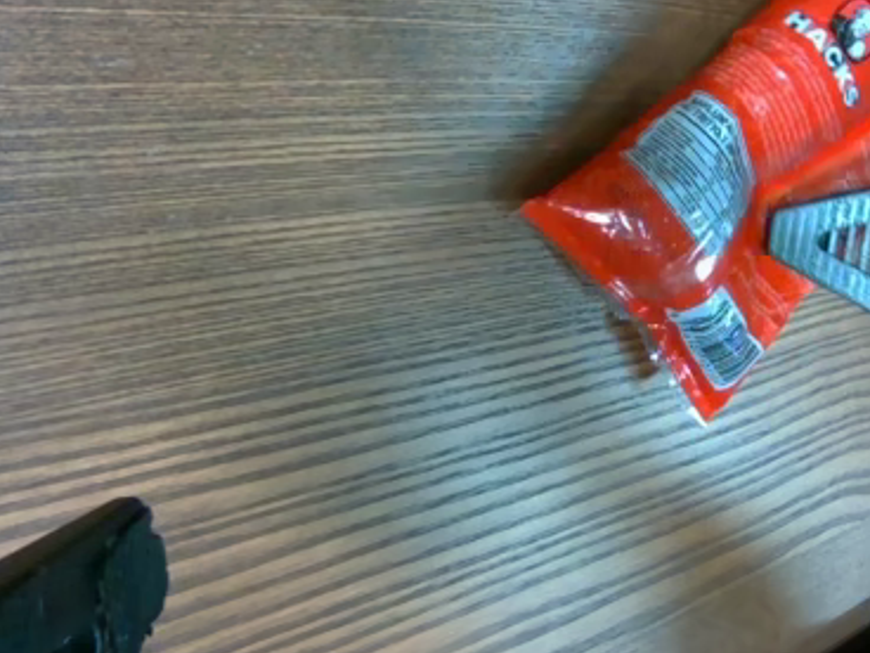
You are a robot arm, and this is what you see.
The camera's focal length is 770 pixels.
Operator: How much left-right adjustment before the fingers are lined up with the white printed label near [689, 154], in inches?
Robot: Probably 1.6 inches to the right.
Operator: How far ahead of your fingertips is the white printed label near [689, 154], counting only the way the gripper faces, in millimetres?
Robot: About 138 millimetres along the axis.
